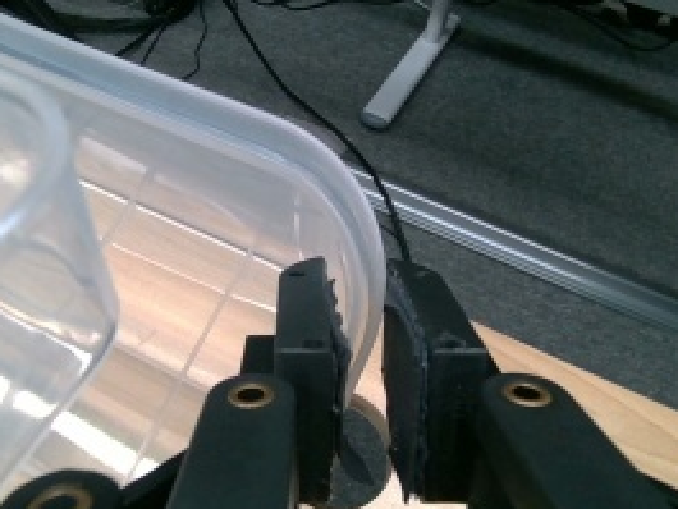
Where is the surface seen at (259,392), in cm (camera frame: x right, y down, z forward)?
(-1.0, 1.8, 7.1)

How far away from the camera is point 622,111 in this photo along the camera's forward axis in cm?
143.9

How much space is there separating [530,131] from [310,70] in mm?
557

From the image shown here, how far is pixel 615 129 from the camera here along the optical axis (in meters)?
1.396

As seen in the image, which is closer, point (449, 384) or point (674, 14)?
point (449, 384)

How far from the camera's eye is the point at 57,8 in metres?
1.410

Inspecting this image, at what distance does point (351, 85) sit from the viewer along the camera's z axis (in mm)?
1382

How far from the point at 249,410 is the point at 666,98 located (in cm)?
170.5

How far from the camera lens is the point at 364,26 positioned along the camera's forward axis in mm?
1522

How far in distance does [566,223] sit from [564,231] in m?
0.023

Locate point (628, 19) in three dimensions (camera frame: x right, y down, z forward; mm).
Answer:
(831, -679, 1654)

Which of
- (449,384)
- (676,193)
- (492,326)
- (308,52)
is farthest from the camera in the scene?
(308,52)

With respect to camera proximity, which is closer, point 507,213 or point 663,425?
point 663,425

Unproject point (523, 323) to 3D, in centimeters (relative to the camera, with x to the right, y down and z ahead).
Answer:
(35.1, 13.3, 108.1)

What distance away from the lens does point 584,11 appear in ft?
5.474

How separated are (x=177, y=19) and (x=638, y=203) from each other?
3.984 ft

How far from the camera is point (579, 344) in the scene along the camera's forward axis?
106.9cm

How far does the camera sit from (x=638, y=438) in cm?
24.6

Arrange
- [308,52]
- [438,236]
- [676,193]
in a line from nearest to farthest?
[438,236] → [676,193] → [308,52]

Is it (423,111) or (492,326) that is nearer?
(492,326)

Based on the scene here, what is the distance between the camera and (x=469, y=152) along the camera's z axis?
130.1 centimetres

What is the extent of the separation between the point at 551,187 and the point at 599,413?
109.9cm

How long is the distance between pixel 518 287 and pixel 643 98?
723 mm
